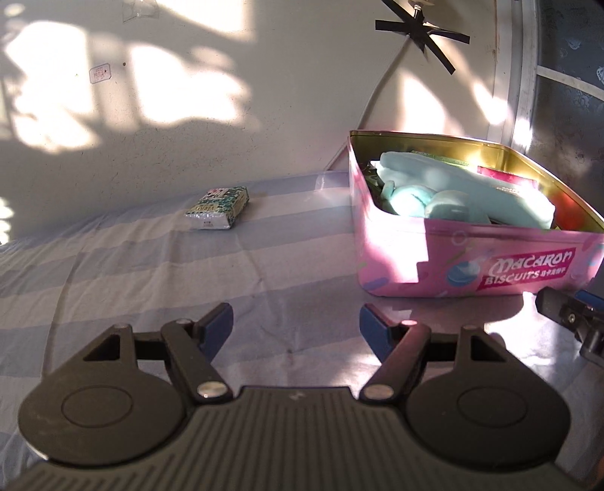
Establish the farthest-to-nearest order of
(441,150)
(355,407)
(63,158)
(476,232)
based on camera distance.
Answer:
1. (441,150)
2. (63,158)
3. (476,232)
4. (355,407)

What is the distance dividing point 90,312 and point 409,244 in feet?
0.891

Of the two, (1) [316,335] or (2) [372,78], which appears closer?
(1) [316,335]

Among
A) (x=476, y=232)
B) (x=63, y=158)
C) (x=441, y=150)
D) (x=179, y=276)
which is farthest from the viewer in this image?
(x=441, y=150)

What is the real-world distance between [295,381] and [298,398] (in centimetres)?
11.1

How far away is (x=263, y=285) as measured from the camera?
22.9cm

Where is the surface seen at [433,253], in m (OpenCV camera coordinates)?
(0.097, 0.008, 0.181)

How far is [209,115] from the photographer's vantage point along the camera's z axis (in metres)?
0.355

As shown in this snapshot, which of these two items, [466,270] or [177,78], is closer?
[466,270]

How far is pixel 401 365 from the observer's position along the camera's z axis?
2.78 inches

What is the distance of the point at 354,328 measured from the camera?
7.44 inches

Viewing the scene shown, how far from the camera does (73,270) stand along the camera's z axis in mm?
252

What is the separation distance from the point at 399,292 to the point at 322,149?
0.982 ft

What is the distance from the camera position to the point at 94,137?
0.311m

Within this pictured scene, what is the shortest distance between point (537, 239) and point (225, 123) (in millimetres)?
393

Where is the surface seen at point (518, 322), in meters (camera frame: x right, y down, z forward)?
(0.182, 0.066, 0.170)

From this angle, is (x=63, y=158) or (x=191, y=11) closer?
(x=191, y=11)

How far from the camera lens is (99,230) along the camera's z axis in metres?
0.323

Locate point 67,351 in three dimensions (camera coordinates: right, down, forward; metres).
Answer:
(-0.189, 0.090, 0.163)

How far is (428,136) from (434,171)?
19.6cm

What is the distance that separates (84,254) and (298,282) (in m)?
0.267

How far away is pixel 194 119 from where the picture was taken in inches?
13.81

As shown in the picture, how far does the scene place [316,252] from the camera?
0.863ft
